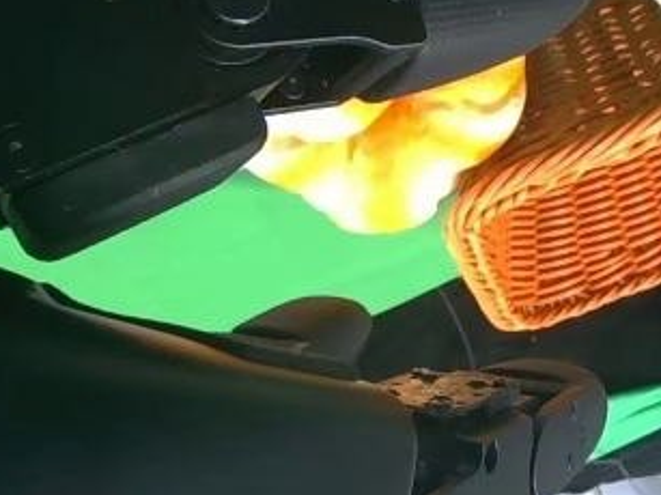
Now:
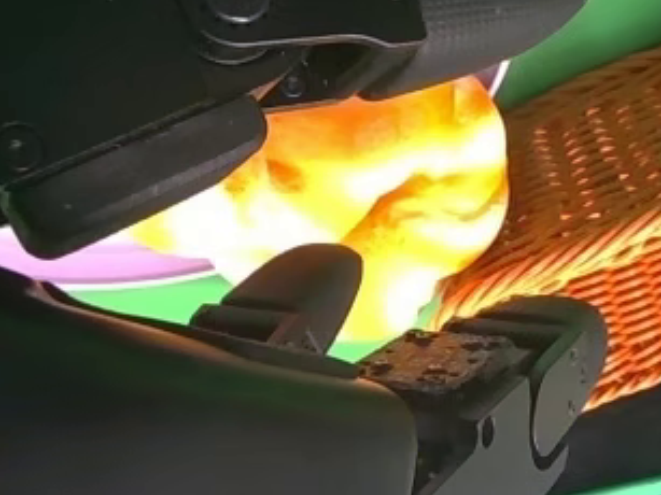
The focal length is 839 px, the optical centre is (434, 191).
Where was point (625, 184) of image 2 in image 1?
[639, 79]
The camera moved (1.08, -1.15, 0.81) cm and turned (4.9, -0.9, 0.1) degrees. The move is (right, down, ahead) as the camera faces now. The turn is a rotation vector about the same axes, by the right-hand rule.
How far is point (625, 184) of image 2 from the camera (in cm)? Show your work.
In image 1: (639, 79)
Lens distortion: small
Corrected for the turn = (639, 79) rotated by (-4.9, 0.9, -0.1) degrees = (651, 151)
Disparity in y = 151 - 184 = -33 px
Pixels from centre = 151 - 191 = -40 px
Depth = (focal length * move down - pixels from centre * move ahead) / disparity = (839 * (-1.15) - (-40) * 0.81) / (-33) = (-964.85 - (-32.4)) / (-33) = -932.45 / (-33) = 28.3 cm
